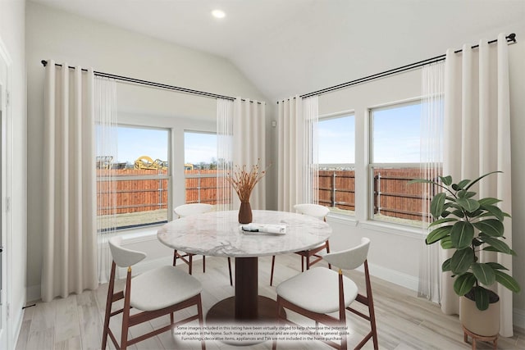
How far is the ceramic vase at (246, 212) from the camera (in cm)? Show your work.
Edges: (245, 201), (245, 224)
Actual span ≈ 19.2 cm
Span in the image = 224 − 201 = 23 px
Focal length ≈ 260 px
Distance = focal length × actual span / span in the image = 260 × 19.2 / 23 = 217.0 cm
